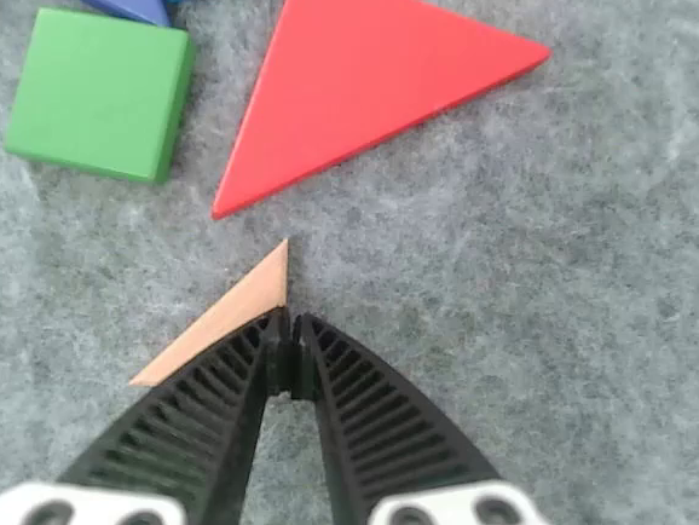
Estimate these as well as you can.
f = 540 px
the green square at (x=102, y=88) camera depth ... 0.123 metres
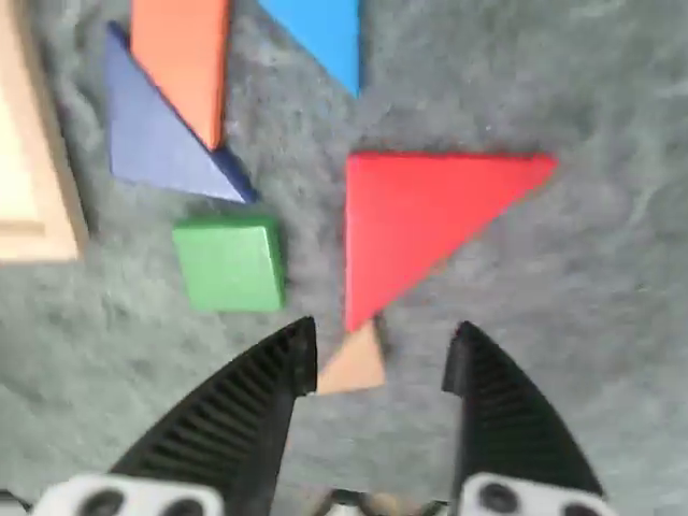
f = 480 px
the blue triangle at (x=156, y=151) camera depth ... 0.157 metres
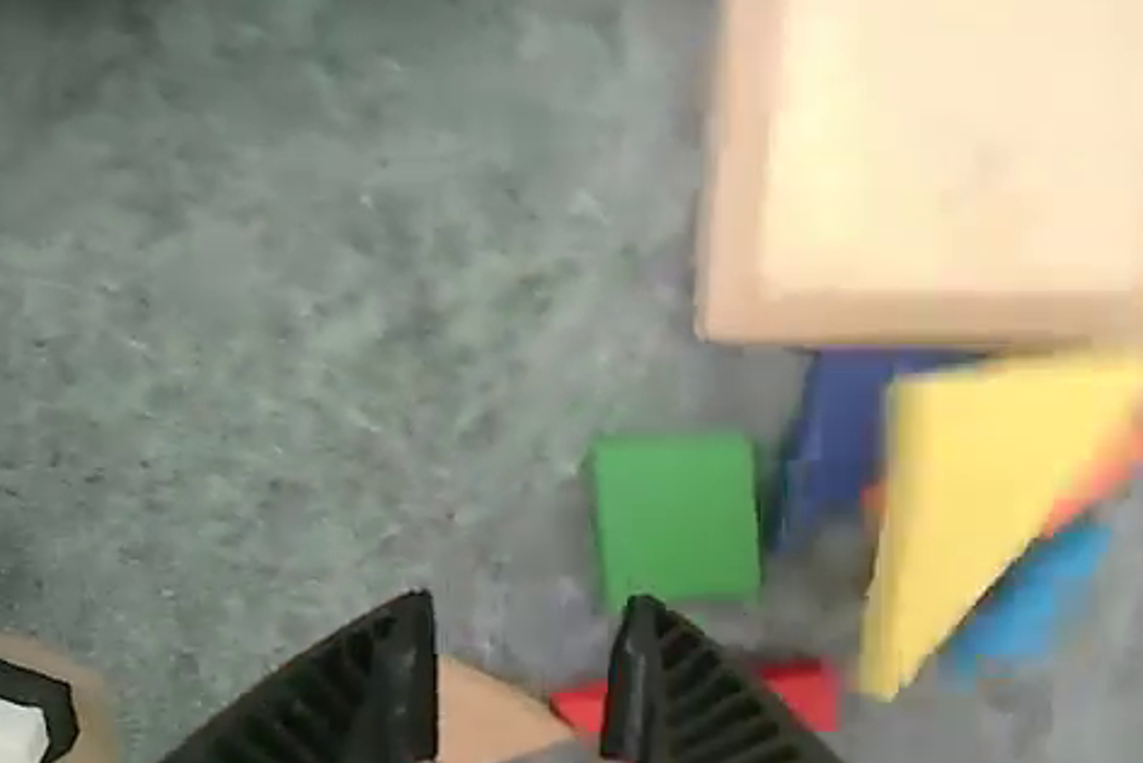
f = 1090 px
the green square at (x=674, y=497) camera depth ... 0.237 metres
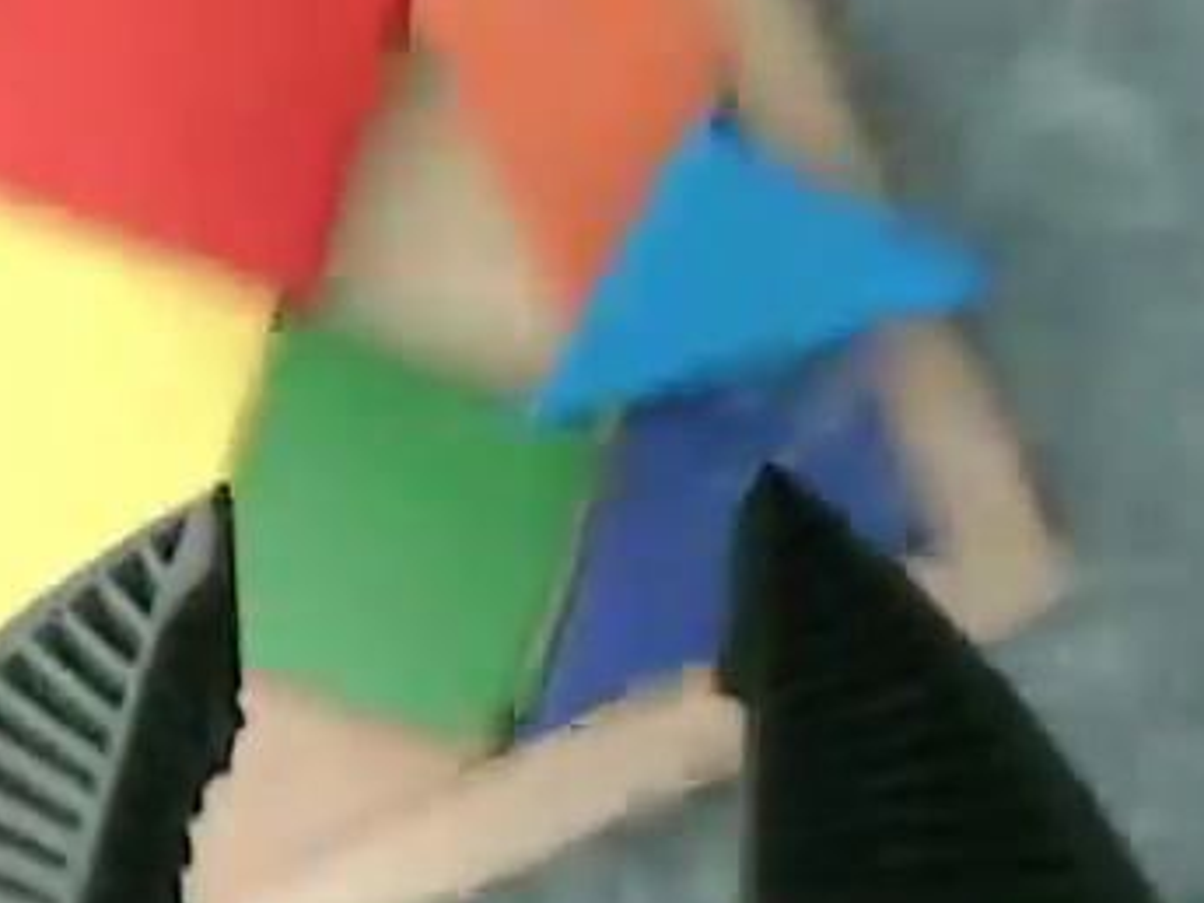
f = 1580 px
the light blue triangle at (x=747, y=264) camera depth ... 0.149 metres
